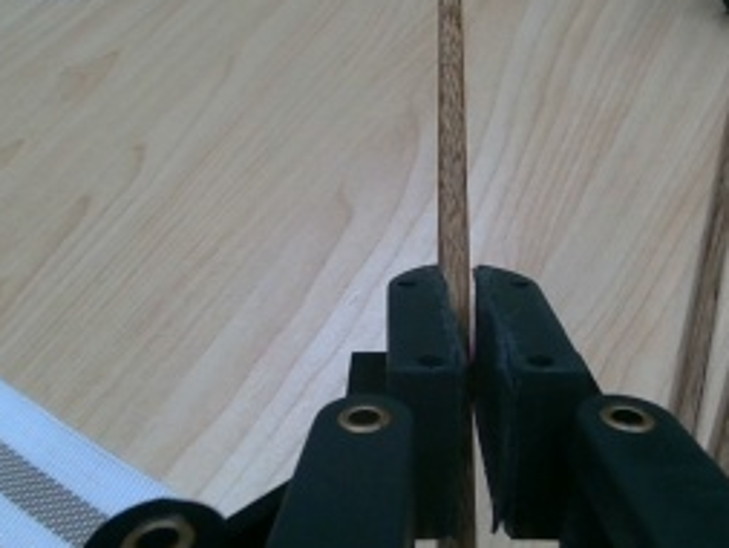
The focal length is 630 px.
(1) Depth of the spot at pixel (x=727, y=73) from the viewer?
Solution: Close to 24.7 centimetres.
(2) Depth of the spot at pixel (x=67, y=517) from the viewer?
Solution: Close to 18.5 centimetres.
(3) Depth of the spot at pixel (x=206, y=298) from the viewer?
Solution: Close to 22.3 centimetres.
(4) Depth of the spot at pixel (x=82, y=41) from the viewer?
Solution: Close to 33.0 centimetres.
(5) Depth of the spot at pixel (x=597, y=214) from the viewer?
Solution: Close to 21.7 centimetres.
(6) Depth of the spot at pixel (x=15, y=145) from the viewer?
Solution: Close to 28.9 centimetres.
